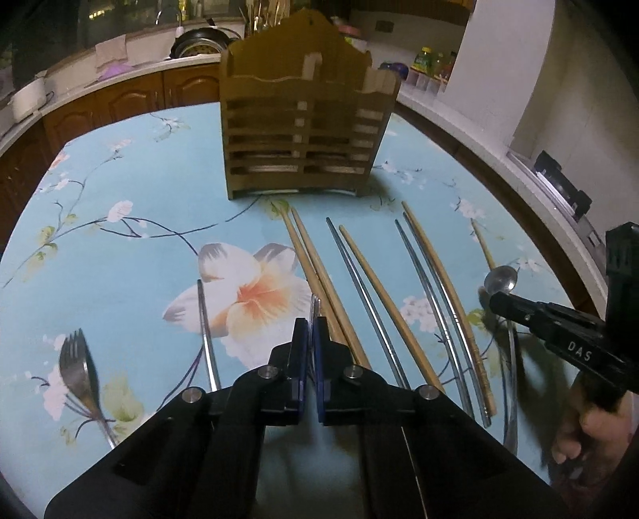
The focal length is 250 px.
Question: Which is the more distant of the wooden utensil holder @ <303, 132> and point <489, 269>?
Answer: Point <489, 269> is more distant.

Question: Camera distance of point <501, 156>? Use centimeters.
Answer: That's 38.1 centimeters.

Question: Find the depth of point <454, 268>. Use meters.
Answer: About 0.209 meters.

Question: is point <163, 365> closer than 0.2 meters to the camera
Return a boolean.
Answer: True

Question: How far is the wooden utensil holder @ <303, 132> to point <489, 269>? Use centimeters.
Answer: Best guess: 23.7 centimeters.

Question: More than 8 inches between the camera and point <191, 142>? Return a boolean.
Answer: True

